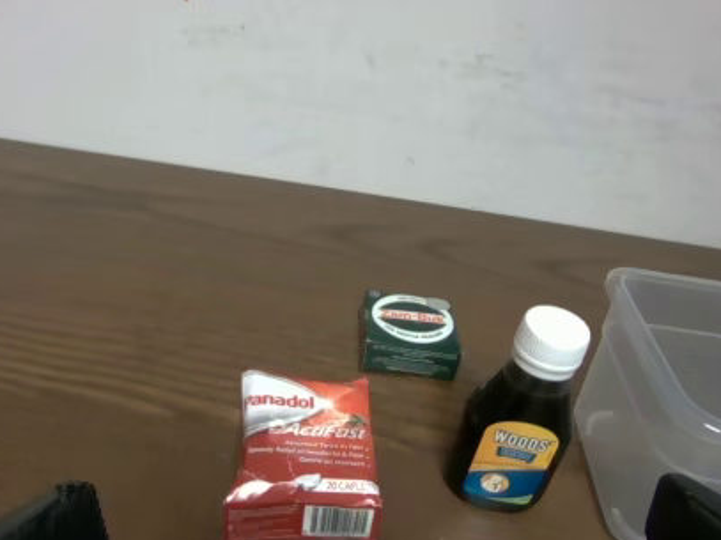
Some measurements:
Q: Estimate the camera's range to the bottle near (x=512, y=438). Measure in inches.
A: 10 inches.
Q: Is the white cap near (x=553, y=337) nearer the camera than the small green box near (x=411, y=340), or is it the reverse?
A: The white cap.
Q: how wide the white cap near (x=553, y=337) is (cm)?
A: 3 centimetres.
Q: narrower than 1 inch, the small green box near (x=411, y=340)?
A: No.
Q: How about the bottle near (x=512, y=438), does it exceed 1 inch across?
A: Yes.
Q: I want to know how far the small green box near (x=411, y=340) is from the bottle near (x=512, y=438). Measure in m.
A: 0.12 metres.
